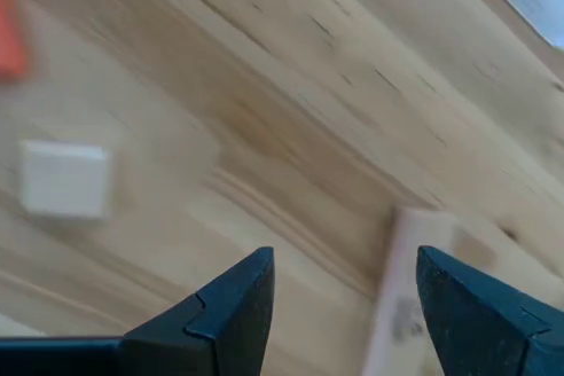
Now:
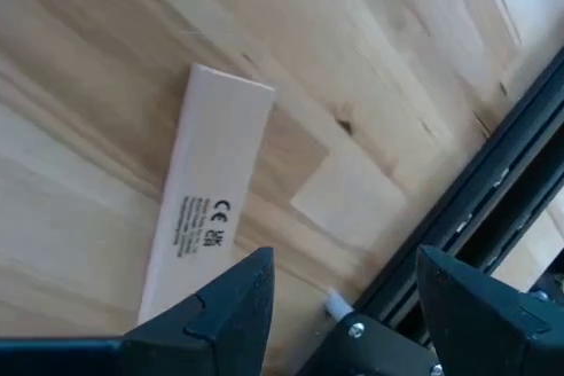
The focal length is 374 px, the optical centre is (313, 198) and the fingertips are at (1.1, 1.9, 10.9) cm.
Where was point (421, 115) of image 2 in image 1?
out of view
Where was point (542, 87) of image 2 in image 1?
out of view
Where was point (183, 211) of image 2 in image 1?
[398, 308]
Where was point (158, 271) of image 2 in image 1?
[378, 356]
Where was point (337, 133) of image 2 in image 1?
[503, 240]
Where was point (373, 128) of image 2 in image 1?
[534, 234]
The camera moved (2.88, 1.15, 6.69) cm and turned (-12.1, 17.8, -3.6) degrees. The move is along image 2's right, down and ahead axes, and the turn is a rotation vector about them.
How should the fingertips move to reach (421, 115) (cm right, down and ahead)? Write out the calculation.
Same point in image 1: out of view, so can't triangulate
Depth by eye ≈ 20.7 cm
Right of the camera = (x - centre x) × depth / focal length = (421 - 313) × 20.7 / 374 = 6.0 cm
Down from the camera = (y - centre y) × depth / focal length = (115 - 198) × 20.7 / 374 = -4.6 cm
From the fingertips = (right, down, depth) - fingertips = (6.0, -4.6, 20.7) - (1.1, 1.9, 10.9) = (4.9, -6.5, 9.8) cm
Is that point where the fingertips would close? no
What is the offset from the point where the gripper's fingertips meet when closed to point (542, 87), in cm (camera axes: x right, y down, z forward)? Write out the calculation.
Same point in image 1: out of view, so can't triangulate
Depth by eye ≈ 23.5 cm
Right of the camera ≈ 14.6 cm
Down from the camera ≈ -7.1 cm
From the fingertips = (right, down, depth) - fingertips = (14.6, -7.1, 23.5) - (1.1, 1.9, 10.9) = (13.5, -9.0, 12.6) cm
Is that point where the fingertips would close? no
